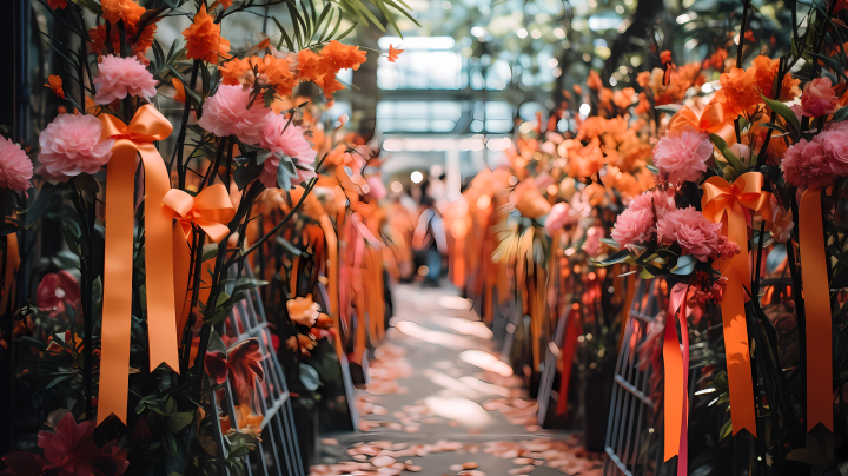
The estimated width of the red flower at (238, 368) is 0.09 m.
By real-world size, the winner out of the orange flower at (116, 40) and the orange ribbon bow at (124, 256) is the orange ribbon bow.
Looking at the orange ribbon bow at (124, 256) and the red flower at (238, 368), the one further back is the red flower.
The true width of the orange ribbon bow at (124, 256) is 0.10 m.
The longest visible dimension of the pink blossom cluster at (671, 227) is 0.19 m.
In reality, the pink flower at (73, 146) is 0.11 m wide.
